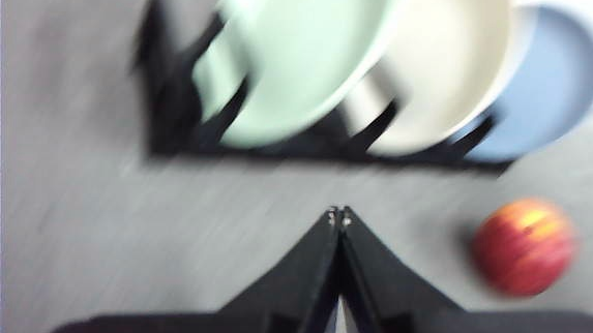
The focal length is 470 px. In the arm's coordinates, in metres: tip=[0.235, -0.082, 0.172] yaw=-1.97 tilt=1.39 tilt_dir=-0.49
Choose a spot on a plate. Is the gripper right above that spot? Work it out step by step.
Plate: pixel (553, 90)
Going straight down, the gripper lands: below the image
Offset right in the image ≈ 0.258 m
Offset up in the image ≈ 0.345 m
Image right, in the arm's axes = (cos(yaw), sin(yaw)) = (cos(-1.97), sin(-1.97)) = (-0.389, -0.921)
Image up, in the arm's axes = (-sin(yaw), cos(yaw)) = (0.921, -0.389)
Move = offset right × image right + offset up × image up = 0.258 × (-0.389, -0.921) + 0.345 × (0.921, -0.389) = (0.217, -0.372) m
Goal = tip + move = (0.235, -0.082) + (0.217, -0.372) = (0.452, -0.454) m
Length of the move = √(0.217² + (-0.372)²) = 0.431 m
Lined up (within 0.02 m)? 0.431 ≥ 0.02, so no
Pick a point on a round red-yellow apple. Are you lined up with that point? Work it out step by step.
Round red-yellow apple: pixel (525, 246)
Going straight down, the gripper lands: below the image
Offset right in the image ≈ 0.212 m
Offset up in the image ≈ 0.177 m
Image right, in the arm's axes = (cos(yaw), sin(yaw)) = (cos(-1.97), sin(-1.97)) = (-0.389, -0.921)
Image up, in the arm's axes = (-sin(yaw), cos(yaw)) = (0.921, -0.389)
Move = offset right × image right + offset up × image up = 0.212 × (-0.389, -0.921) + 0.177 × (0.921, -0.389) = (0.081, -0.264) m
Goal = tip + move = (0.235, -0.082) + (0.081, -0.264) = (0.316, -0.346) m
Length of the move = √(0.081² + (-0.264)²) = 0.276 m
Lined up (within 0.02 m)? 0.276 ≥ 0.02, so no
